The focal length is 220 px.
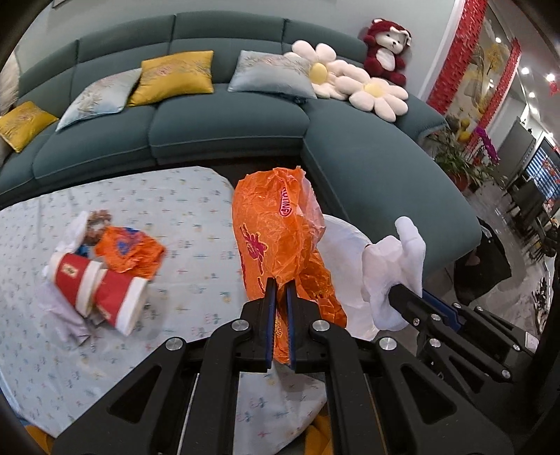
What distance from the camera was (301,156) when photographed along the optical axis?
41.21 inches

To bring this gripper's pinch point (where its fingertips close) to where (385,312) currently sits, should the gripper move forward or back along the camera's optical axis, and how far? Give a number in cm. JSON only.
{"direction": "forward", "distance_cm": 2.6}

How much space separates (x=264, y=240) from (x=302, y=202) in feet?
0.105

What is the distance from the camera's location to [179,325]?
0.262 metres

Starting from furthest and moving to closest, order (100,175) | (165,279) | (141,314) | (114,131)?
(100,175)
(114,131)
(165,279)
(141,314)

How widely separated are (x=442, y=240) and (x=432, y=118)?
1.010 meters

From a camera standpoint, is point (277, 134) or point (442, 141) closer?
point (277, 134)

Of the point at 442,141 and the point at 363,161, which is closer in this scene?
the point at 363,161

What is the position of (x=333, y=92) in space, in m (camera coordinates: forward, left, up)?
(1.140, -0.330, 0.853)

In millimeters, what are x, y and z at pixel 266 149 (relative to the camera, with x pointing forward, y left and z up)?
(942, 63, 358)

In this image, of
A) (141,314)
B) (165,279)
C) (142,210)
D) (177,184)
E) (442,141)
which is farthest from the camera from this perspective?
(442,141)

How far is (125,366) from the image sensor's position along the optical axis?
0.649 ft

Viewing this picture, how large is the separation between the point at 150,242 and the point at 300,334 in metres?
0.333

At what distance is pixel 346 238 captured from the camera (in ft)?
1.380

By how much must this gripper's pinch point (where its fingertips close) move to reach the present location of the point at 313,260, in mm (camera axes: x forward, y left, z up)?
(8, -22, 13)

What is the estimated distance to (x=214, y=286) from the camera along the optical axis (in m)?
0.311

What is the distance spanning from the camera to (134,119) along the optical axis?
677 mm

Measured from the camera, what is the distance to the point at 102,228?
1.014 ft

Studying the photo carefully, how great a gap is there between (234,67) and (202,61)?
0.221 m

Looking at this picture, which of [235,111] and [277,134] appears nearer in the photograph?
[235,111]

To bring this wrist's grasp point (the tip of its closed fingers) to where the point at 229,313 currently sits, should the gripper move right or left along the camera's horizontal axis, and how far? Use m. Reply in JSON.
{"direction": "left", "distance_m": 0.074}

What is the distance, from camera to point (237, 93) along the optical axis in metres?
0.868

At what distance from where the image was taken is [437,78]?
1.043 meters

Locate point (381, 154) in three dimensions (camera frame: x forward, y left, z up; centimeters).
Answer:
(77.7, -41.2, 29.8)

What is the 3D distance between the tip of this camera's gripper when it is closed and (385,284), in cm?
9.2

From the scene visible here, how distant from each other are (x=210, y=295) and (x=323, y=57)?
151.6 cm

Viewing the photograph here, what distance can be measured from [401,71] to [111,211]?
2.081m
